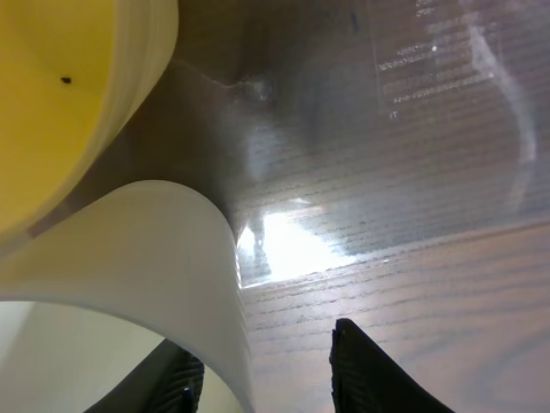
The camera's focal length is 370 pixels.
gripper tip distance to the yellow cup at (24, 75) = 10.9 centimeters.
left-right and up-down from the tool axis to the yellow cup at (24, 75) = Left by 7.5 centimeters, up by 5.8 centimeters.
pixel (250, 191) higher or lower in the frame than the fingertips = Higher.
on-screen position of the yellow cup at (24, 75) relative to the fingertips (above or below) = Above.
